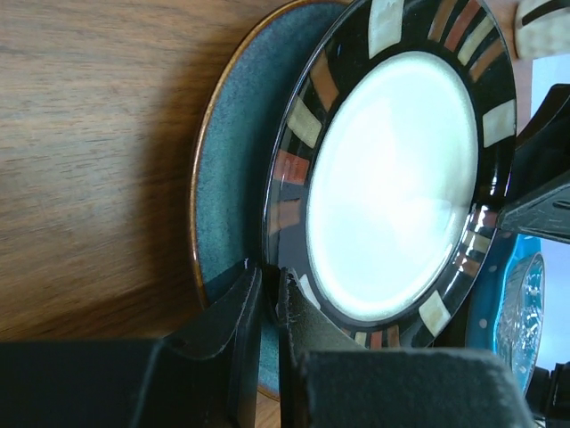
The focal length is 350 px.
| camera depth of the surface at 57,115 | 11.2 centimetres |
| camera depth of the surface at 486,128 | 24.1 centimetres |
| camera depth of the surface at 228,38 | 15.6 centimetres |
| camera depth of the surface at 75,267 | 11.9 centimetres |
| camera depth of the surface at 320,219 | 17.0 centimetres |
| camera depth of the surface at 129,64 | 12.6 centimetres |
